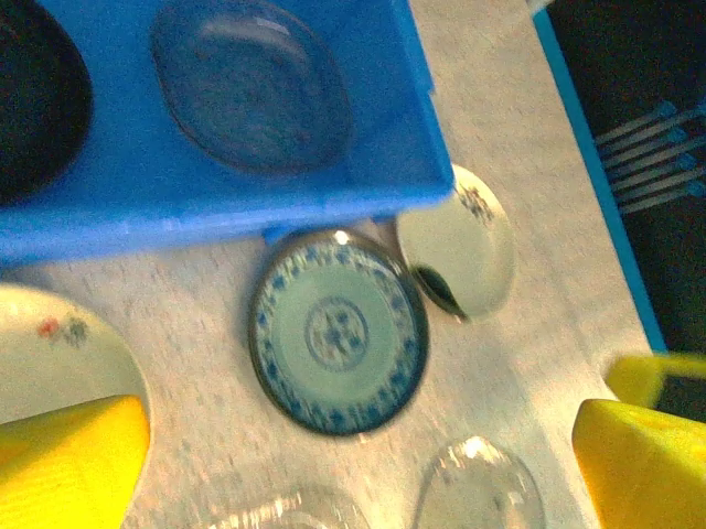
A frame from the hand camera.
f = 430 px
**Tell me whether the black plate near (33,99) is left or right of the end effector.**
left

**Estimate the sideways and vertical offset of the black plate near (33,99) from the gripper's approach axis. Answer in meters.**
left 0.182 meters, up 0.047 meters

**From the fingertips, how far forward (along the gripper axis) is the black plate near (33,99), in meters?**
about 0.181 meters

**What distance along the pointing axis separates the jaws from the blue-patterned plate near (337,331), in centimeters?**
about 19.5 centimeters

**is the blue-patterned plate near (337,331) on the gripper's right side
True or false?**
false

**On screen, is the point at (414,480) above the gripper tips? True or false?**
false

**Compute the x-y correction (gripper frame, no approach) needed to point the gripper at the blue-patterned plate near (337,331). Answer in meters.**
left 0.017 meters, down 0.118 meters

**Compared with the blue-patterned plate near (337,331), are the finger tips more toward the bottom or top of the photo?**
bottom

